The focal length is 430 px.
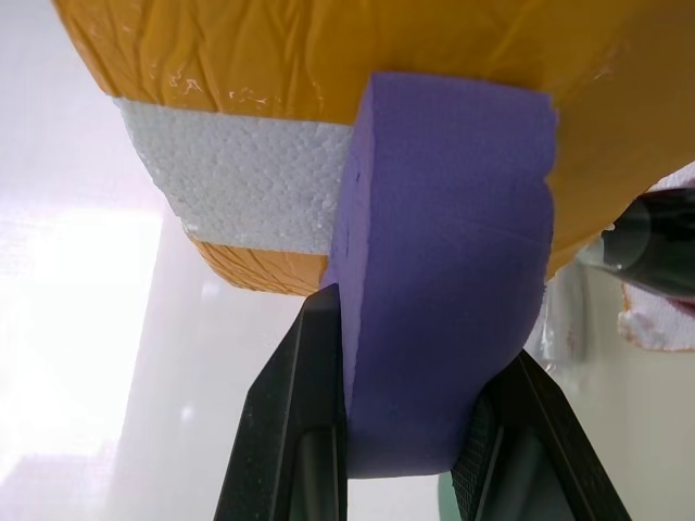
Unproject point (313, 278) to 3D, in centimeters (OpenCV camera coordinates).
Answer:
(-0.9, 0.4, 12.1)

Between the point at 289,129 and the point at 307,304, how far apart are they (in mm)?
34

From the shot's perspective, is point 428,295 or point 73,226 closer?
point 428,295

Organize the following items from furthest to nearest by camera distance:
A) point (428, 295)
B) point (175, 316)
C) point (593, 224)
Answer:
point (175, 316), point (593, 224), point (428, 295)

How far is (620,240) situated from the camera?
0.184 metres

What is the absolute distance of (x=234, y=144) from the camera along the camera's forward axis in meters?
0.077

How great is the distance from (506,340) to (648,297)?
195 millimetres

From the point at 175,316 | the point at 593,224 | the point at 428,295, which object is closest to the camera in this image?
the point at 428,295

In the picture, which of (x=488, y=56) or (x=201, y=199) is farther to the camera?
(x=201, y=199)

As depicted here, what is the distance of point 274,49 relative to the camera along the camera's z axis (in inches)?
2.40

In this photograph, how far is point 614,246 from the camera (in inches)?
7.33

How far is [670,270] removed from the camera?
180mm

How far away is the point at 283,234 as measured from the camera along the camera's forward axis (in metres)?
0.102

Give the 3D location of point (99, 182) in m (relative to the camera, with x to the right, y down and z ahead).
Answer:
(-0.325, -0.105, 0.559)

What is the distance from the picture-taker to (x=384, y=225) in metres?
0.055

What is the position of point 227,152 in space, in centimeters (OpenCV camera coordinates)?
(-2.2, -2.0, 7.9)

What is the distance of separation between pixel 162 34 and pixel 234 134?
1.9 centimetres

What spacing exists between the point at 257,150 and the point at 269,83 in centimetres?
1.5

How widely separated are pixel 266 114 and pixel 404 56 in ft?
0.080

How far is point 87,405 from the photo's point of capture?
0.527 meters

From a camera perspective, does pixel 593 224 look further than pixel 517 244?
Yes

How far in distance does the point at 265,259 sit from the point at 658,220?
166mm

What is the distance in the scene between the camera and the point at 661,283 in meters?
0.187
